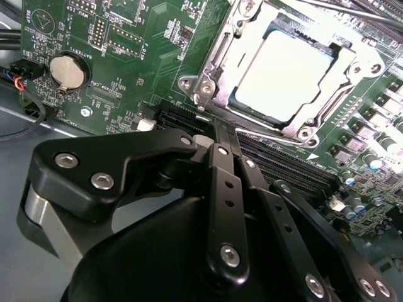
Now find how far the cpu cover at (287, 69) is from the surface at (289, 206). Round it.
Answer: Just about 7 centimetres.
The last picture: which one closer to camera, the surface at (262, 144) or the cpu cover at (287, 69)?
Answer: The cpu cover at (287, 69) is nearer the lens.
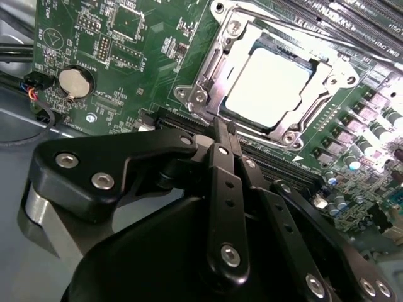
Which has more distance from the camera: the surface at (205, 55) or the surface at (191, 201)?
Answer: the surface at (205, 55)
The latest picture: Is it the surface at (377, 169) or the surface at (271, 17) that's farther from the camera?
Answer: The surface at (377, 169), I'd say.
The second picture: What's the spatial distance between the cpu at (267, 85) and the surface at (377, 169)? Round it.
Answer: The distance is about 12 centimetres.
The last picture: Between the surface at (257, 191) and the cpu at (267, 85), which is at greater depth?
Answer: The cpu at (267, 85).
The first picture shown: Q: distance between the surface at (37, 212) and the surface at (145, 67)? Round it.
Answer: Straight line: 10 centimetres.
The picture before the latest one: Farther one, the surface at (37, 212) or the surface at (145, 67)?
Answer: I think the surface at (145, 67).
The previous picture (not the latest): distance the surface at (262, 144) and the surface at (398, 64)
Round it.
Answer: About 9 centimetres, straight-line.
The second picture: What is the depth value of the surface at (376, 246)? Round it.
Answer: Depth: 21 centimetres.
